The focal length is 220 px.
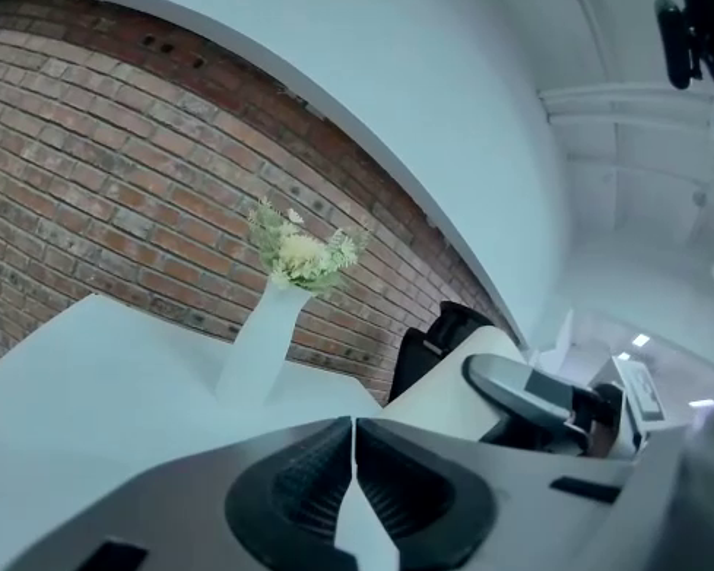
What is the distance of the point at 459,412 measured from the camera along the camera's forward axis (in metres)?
0.13

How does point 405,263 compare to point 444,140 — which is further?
point 405,263

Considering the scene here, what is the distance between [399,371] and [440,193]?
2.366ft

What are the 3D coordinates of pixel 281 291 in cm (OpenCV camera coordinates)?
(-11.3, 0.8, 31.9)

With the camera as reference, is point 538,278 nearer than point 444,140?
No

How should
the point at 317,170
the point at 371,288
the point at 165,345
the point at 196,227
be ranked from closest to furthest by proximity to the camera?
the point at 165,345, the point at 196,227, the point at 317,170, the point at 371,288

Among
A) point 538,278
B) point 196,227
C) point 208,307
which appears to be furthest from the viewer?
point 538,278

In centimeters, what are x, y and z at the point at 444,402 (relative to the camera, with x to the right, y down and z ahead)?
(6.0, 7.9, 13.2)

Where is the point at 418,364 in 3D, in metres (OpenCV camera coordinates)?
(0.232, 0.294, 0.779)

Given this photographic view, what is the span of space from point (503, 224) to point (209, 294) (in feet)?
4.41

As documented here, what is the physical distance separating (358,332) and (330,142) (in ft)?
2.31

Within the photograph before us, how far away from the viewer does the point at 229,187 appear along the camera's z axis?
0.55 meters

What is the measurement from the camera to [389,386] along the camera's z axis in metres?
1.09

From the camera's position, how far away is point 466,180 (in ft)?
2.68

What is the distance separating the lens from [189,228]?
51.3 centimetres

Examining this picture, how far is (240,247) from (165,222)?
0.719 feet

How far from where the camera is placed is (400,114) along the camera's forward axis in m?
0.60

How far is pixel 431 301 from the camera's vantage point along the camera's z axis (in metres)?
1.09

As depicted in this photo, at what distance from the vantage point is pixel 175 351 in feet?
1.16

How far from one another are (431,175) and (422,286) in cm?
50.2

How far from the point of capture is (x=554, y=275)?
187.1cm

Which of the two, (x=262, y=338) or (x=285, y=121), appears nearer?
(x=262, y=338)

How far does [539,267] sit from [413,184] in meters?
1.54
